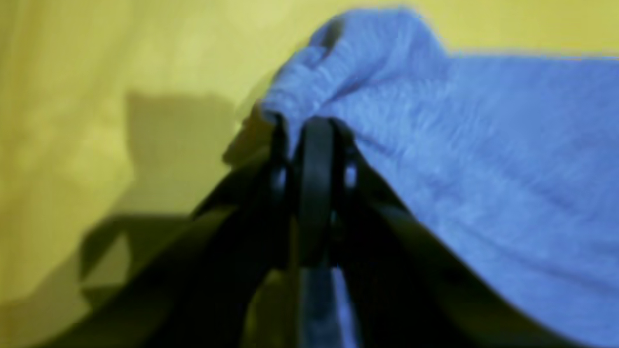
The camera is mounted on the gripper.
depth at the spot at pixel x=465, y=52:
0.166 m
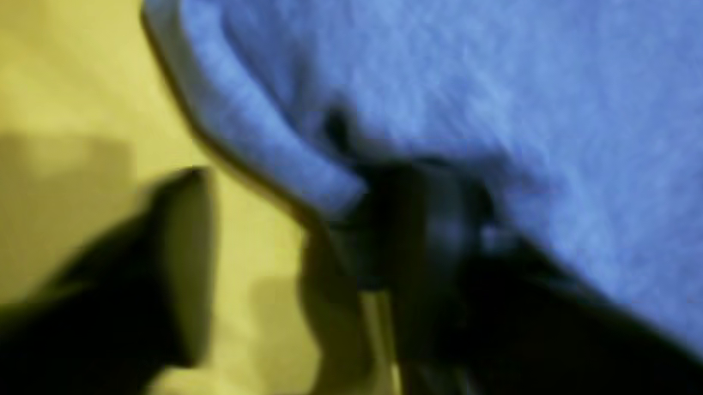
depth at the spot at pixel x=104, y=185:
0.091 m
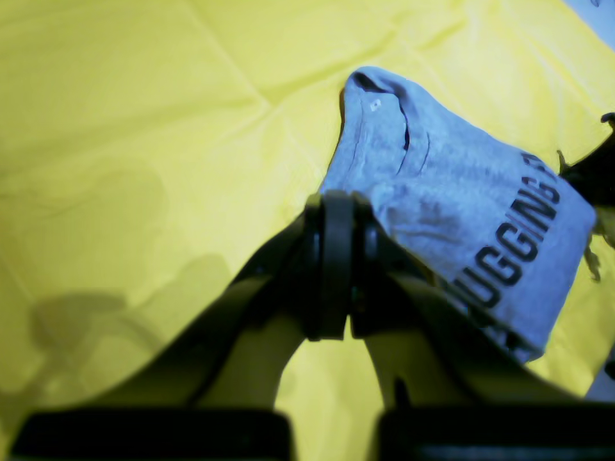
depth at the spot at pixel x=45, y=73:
0.274 m
